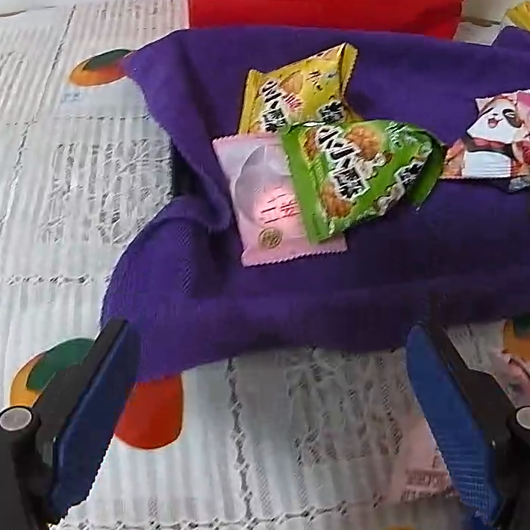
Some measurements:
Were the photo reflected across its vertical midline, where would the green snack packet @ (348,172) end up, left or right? Left
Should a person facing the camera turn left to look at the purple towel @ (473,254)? Yes
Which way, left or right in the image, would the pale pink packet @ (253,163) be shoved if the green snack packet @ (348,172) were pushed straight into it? Left
